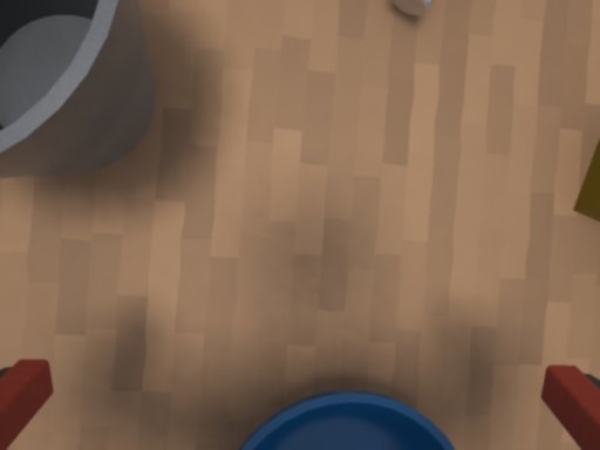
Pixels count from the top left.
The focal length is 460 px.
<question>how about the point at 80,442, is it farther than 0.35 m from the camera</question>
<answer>no</answer>
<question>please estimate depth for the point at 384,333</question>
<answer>It's 0.183 m away.</answer>
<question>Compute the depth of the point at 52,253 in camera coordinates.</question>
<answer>Around 0.167 m.</answer>
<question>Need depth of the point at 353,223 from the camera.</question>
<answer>Roughly 0.181 m.</answer>
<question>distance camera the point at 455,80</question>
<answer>It's about 0.185 m away.</answer>
